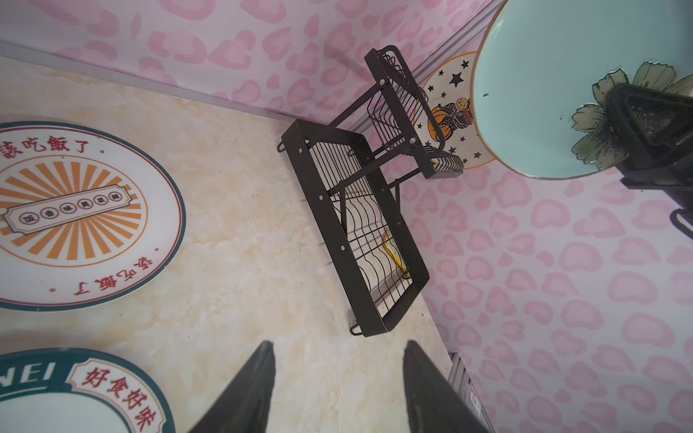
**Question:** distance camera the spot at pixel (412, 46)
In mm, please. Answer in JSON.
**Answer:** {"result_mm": 590}

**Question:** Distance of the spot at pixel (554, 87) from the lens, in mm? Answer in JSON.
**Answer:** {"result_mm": 258}

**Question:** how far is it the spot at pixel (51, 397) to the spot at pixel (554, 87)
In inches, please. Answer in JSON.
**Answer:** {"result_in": 20.7}

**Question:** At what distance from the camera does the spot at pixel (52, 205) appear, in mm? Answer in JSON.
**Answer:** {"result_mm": 230}

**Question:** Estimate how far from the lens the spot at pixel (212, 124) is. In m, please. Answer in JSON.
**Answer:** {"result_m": 0.411}

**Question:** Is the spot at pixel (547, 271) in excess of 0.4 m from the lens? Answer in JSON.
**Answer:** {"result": true}

